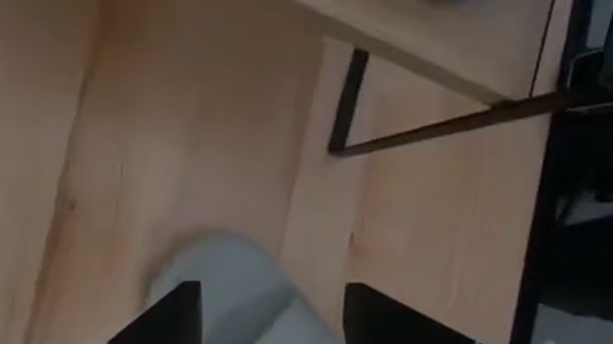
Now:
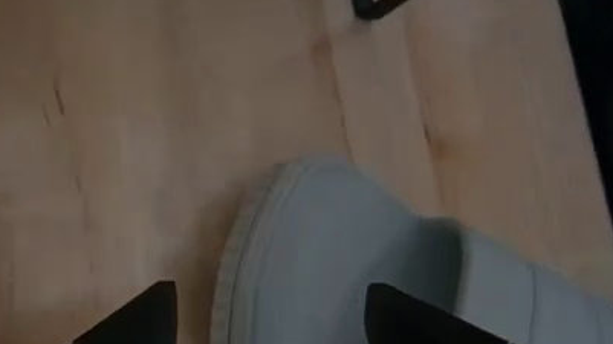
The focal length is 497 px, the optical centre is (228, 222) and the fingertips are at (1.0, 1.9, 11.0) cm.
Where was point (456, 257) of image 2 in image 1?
[275, 321]
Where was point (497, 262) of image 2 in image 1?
[296, 333]
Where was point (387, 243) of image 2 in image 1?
[254, 300]
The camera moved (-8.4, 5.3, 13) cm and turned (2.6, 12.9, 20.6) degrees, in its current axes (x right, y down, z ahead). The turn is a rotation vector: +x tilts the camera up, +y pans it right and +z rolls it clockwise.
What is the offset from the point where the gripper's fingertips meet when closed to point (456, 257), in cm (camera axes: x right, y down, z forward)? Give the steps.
Match in image 1: (275, 321)
Lens distortion: small
With the camera's turn undone = (275, 321) rotated by (-2.6, -12.9, -20.6) degrees = (201, 341)
Parallax in x = 201 − 456 = -255 px
Pixels from centre = 201 − 228 = -27 px
Depth = (focal length × move right − pixels from centre × move ahead) ÷ parallax = (497 × (-8.4) − (-27) × 13) ÷ (-255) = (-4174.8 − (-351)) ÷ (-255) = -3823.8 ÷ (-255) = 15.0 cm
Right of the camera = (x − centre x) × depth ÷ focal length = (456 − 228) × 15.0 ÷ 497 = 6.9 cm
Down from the camera = (y − centre y) × depth ÷ focal length = (257 − 222) × 15.0 ÷ 497 = 1.1 cm
Offset = (right, down, depth) − fingertips = (6.9, 1.1, 15.0) − (1.0, 1.9, 11.0) = (5.9, -0.8, 4.0) cm
Is that point where the fingertips would close? no
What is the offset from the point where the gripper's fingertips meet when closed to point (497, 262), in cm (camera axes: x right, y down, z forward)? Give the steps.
Match in image 1: (296, 333)
Lens distortion: small
With the camera's turn undone = (296, 333) rotated by (-2.6, -12.9, -20.6) degrees = (225, 344)
Parallax in x = 225 − 497 = -272 px
Pixels from centre = 225 − 228 = -3 px
Depth = (focal length × move right − pixels from centre × move ahead) ÷ parallax = (497 × (-8.4) − (-3) × 13) ÷ (-272) = (-4174.8 − (-39)) ÷ (-272) = -4135.8 ÷ (-272) = 15.2 cm
Right of the camera = (x − centre x) × depth ÷ focal length = (497 − 228) × 15.2 ÷ 497 = 8.2 cm
Down from the camera = (y − centre y) × depth ÷ focal length = (262 − 222) × 15.2 ÷ 497 = 1.2 cm
Offset = (right, down, depth) − fingertips = (8.2, 1.2, 15.2) − (1.0, 1.9, 11.0) = (7.2, -0.7, 4.2) cm
Is that point where the fingertips would close? no
